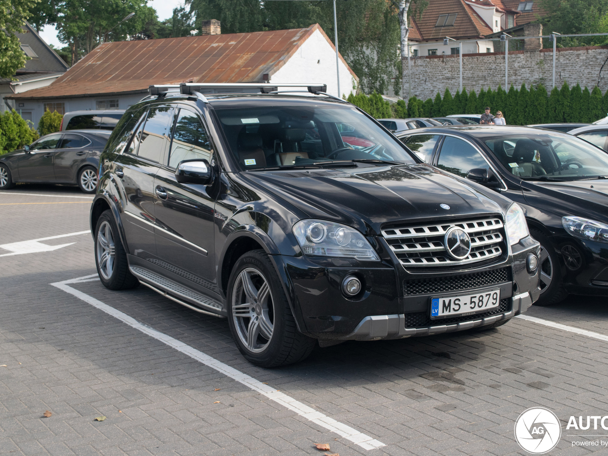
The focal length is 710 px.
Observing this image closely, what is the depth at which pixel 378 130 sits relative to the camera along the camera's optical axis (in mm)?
6360

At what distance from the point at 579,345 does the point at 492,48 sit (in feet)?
216

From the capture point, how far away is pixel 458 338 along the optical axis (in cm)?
563

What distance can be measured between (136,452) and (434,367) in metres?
2.19

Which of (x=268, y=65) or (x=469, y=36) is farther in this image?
(x=469, y=36)

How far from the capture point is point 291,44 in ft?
115

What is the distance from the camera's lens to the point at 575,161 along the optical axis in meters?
7.37

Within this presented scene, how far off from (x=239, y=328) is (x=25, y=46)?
56.0 meters

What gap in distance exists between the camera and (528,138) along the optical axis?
7.47m

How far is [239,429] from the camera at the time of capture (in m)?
3.98

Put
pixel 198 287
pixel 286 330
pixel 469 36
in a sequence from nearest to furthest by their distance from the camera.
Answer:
pixel 286 330 → pixel 198 287 → pixel 469 36

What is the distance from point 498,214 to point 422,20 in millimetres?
67948

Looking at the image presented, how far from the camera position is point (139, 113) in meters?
7.19

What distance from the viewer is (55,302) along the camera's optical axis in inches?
284

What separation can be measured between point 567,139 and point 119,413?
567cm

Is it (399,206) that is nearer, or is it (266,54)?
(399,206)

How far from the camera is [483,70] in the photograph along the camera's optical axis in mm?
48046

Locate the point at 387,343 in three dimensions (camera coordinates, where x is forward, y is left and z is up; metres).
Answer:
(5.57, -0.66, -0.90)

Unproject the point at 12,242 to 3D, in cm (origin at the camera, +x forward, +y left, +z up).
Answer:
(1128, 458, -23)

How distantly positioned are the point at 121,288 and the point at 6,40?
20.4 meters

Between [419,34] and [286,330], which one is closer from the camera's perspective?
[286,330]

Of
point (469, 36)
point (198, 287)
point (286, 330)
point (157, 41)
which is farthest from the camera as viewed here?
point (469, 36)

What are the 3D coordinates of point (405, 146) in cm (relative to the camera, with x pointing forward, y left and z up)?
(621, -89, 72)
